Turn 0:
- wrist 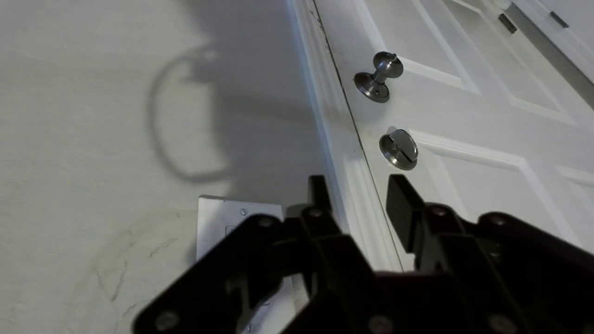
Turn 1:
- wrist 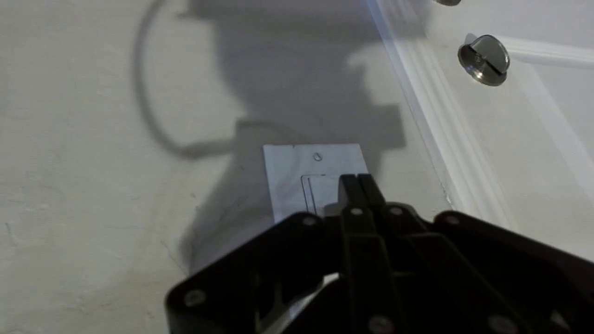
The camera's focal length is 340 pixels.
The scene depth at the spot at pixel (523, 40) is 45.9cm.
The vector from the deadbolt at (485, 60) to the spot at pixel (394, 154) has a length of 20.2cm.
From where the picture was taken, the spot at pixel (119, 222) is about 19.7cm away.
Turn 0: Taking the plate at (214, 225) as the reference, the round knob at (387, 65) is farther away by 23.2cm.
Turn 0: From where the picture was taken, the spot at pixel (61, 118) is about 29.1cm away.
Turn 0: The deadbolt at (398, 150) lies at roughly 47.9cm from the camera.
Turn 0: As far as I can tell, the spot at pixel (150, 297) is 24.0cm from the camera.
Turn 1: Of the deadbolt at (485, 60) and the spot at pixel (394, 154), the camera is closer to the spot at pixel (394, 154).
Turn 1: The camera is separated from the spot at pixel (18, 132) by 20.5cm.
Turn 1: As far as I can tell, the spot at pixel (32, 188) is 19.3cm from the camera.
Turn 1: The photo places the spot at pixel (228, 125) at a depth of 24.9cm.
